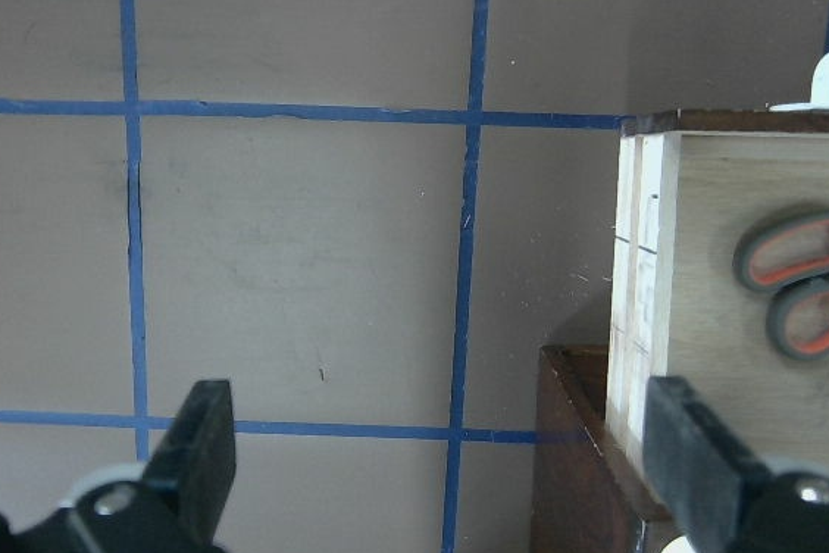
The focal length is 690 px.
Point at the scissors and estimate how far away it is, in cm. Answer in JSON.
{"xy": [794, 259], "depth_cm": 37.1}
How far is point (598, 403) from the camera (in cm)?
41.3
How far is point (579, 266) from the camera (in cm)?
49.4
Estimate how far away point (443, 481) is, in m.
0.525
